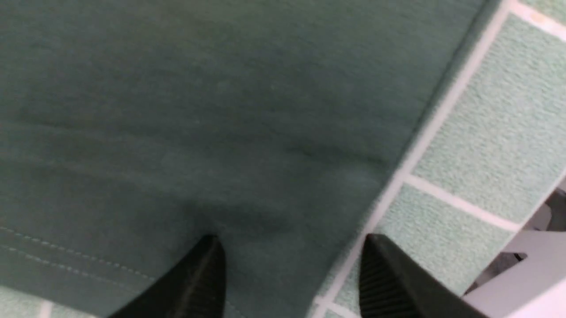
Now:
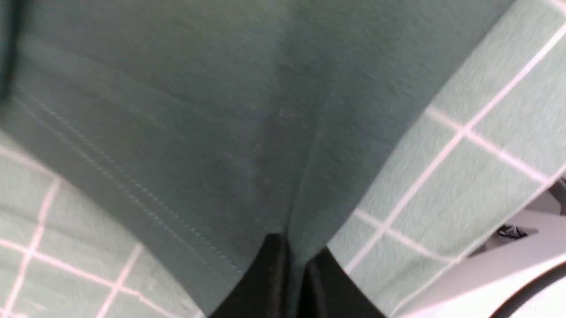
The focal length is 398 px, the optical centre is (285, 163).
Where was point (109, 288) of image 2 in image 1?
out of view
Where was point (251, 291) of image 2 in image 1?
on the gripper
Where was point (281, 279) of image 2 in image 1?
on the gripper
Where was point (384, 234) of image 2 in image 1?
[329, 308]
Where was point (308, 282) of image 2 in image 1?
on the gripper
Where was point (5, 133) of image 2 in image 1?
out of view
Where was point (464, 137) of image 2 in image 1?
[403, 182]
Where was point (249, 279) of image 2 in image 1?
on the gripper
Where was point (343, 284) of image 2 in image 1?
on the gripper
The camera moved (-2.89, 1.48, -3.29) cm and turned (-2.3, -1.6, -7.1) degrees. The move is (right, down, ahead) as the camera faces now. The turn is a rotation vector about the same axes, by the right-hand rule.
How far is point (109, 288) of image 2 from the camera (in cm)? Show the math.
Match in image 1: out of view, so can't triangulate
Depth ≈ 18.2 cm
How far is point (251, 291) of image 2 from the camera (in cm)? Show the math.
Match in image 1: it moves with the camera, so can't triangulate
Depth ≈ 8.3 cm
